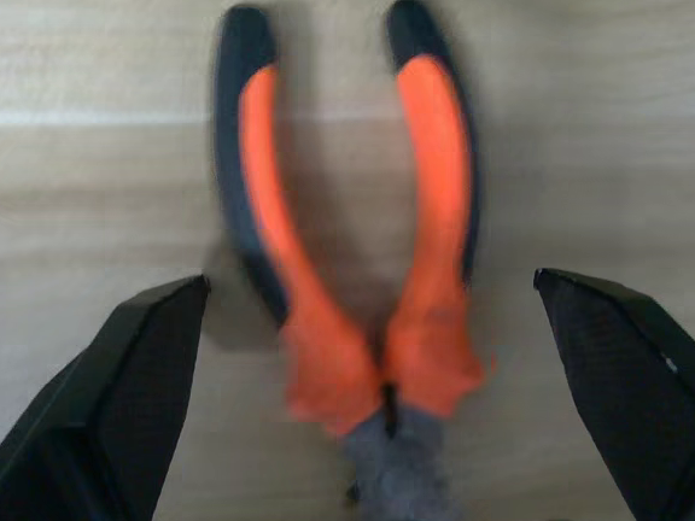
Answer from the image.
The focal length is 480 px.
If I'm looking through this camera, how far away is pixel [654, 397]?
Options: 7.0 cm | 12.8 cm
7.0 cm
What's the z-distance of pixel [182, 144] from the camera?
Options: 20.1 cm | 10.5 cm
10.5 cm
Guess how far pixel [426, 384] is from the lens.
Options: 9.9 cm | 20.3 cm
9.9 cm
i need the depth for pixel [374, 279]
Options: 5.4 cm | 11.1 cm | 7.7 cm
11.1 cm
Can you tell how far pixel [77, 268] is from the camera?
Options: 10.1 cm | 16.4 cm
10.1 cm
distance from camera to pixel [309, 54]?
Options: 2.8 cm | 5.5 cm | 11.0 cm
11.0 cm
